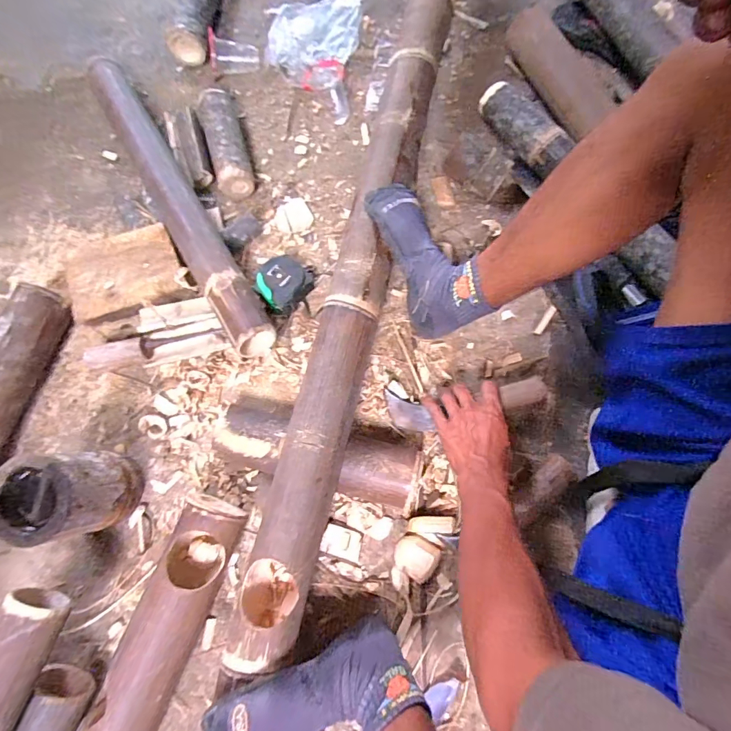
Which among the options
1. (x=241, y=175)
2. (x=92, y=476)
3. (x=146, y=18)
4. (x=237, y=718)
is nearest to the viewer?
(x=237, y=718)

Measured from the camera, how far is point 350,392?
539 mm

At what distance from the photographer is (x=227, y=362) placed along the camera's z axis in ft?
2.104

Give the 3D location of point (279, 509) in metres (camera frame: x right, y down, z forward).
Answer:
(-0.099, 0.166, 0.491)

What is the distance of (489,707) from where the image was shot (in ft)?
0.875

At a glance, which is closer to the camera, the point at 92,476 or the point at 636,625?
the point at 636,625

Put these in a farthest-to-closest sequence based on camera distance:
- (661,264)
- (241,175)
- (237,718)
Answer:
1. (241,175)
2. (661,264)
3. (237,718)

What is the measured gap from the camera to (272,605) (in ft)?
1.690

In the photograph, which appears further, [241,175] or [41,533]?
[241,175]

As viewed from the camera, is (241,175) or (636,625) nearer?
(636,625)

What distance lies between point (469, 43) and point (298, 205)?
47.1 centimetres

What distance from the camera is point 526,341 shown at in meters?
0.652

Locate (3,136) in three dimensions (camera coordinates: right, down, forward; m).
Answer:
(-0.647, -0.409, 0.758)

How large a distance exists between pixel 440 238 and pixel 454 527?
450 millimetres

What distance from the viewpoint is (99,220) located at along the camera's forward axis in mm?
707

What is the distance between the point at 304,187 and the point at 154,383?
1.340 feet

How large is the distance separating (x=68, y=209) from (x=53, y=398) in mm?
328

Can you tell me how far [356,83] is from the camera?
81.3 cm

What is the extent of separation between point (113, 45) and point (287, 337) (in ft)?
2.276

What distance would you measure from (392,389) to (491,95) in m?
0.520

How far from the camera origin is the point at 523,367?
63.6 cm

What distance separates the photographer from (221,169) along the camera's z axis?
688mm

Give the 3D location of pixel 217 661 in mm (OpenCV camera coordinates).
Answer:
(-188, 377, 540)
